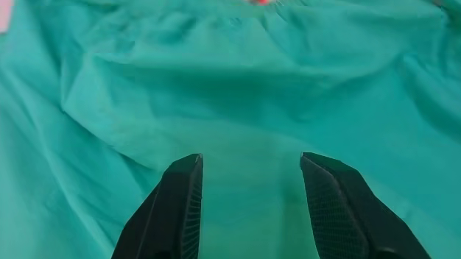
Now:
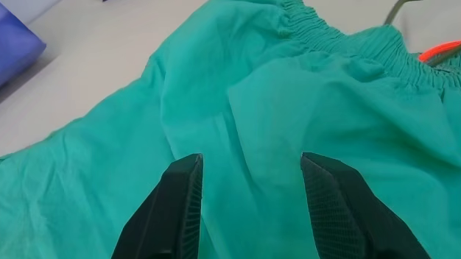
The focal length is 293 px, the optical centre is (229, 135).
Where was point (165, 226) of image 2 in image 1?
on the gripper
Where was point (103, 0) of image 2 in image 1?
out of view
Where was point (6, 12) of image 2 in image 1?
out of view
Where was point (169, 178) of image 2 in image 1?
on the gripper
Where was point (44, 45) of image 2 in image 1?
out of view
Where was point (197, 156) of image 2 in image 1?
on the gripper
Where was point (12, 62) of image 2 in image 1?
out of view
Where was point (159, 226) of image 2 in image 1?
on the gripper
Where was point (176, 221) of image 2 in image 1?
on the gripper
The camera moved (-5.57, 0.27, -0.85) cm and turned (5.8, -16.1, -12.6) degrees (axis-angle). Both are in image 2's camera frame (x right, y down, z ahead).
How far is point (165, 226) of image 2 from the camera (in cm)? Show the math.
Same point in image 1: it moves with the camera, so can't triangulate
Depth ≈ 6.5 cm
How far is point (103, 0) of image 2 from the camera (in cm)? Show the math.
Same point in image 1: out of view, so can't triangulate
Depth ≈ 51.1 cm
